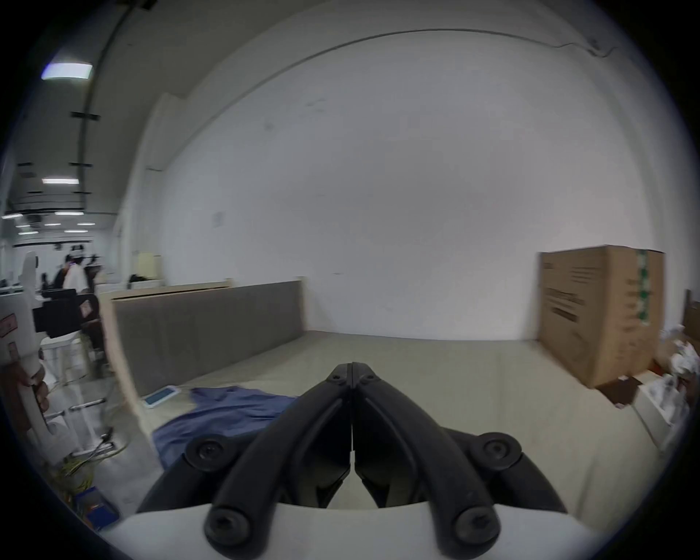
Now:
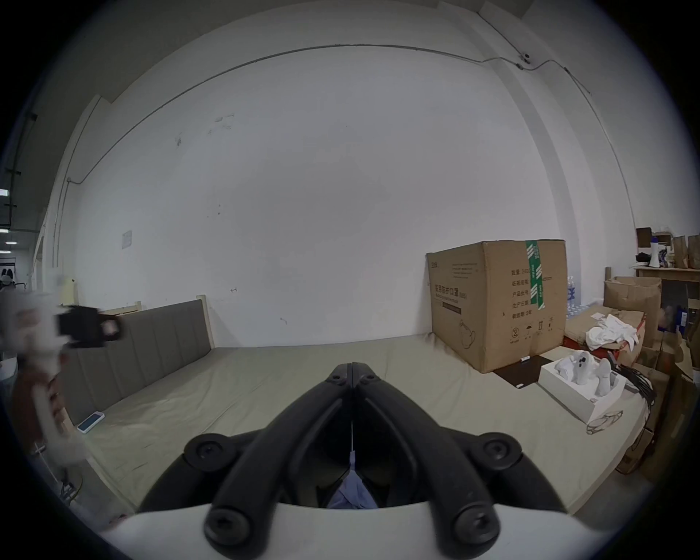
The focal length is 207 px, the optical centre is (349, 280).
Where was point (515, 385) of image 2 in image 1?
[615, 404]
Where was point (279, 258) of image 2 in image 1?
[389, 245]
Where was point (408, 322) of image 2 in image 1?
[513, 325]
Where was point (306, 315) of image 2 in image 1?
[412, 307]
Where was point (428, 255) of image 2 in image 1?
[541, 254]
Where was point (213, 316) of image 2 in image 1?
[310, 298]
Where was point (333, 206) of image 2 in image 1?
[447, 193]
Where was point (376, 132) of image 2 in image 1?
[482, 119]
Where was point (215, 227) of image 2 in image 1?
[318, 209]
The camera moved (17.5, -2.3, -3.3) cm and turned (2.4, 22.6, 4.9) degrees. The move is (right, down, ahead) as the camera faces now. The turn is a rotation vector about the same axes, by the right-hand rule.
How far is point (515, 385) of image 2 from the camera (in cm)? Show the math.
Same point in image 1: (615, 404)
Lens distortion: too large to triangulate
Depth ~ 49.0 cm
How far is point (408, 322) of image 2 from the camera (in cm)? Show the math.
Same point in image 1: (513, 325)
Lens distortion: too large to triangulate
Depth ~ 125.1 cm
